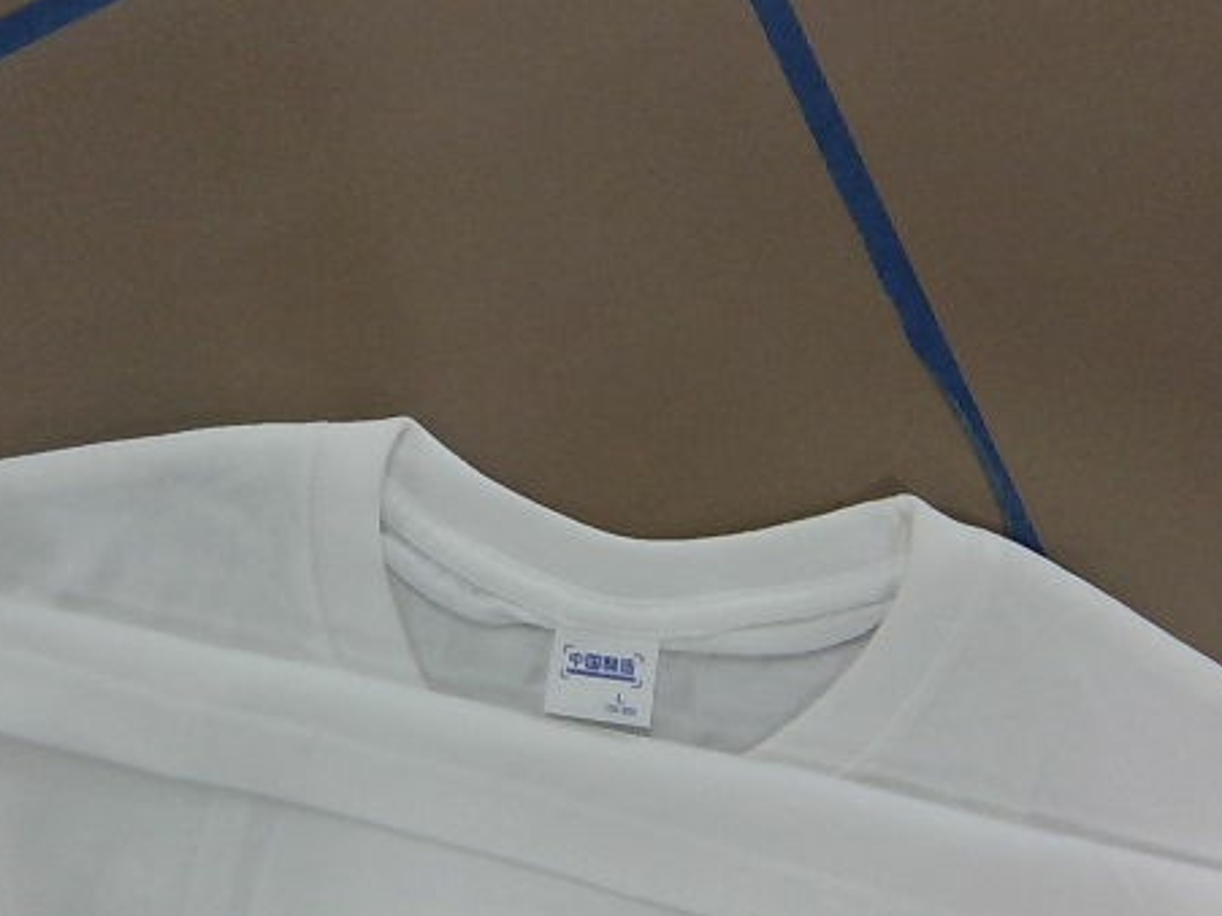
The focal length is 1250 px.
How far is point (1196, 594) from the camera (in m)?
0.363
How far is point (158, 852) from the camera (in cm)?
35.3
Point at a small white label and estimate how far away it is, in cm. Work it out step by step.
Position in the image: (597, 670)
Edge pixels: (547, 671), (655, 684)
Span in the image = sqrt((655 - 547)^2 + (684 - 671)^2) = 109 px
True span ≈ 3.1 cm
Distance from the camera = focal length * true span / span in the image = 1250 * 3.1 / 109 = 35.6 cm
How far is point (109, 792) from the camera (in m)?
0.352
